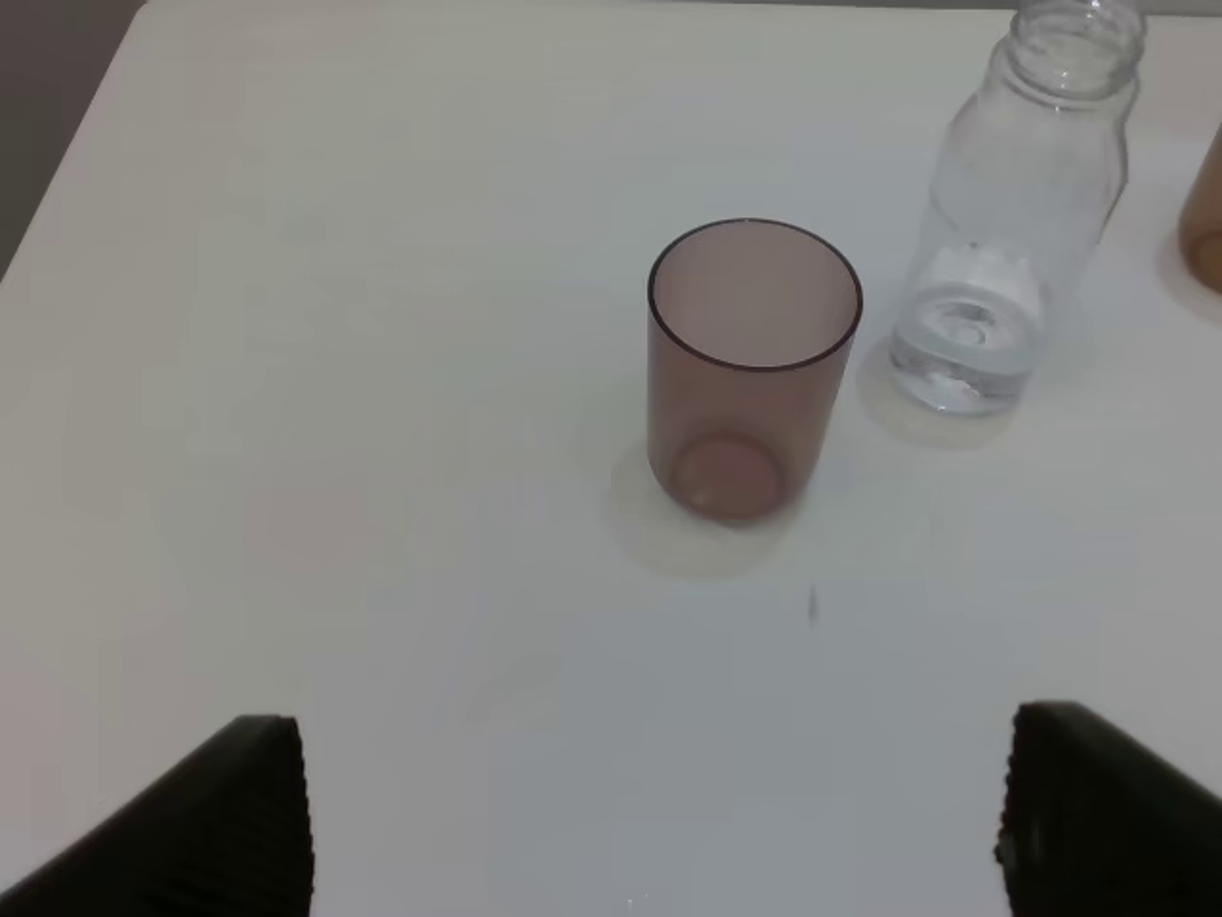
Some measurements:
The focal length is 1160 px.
(1) is the pinkish-brown cup thinner than 30 mm across
Solution: nope
(2) Where along the depth axis is the bottle, counting from the camera?
Solution: approximately 391 mm
(3) How far away does the pinkish-brown cup sit from the point where this was shot?
Solution: approximately 337 mm
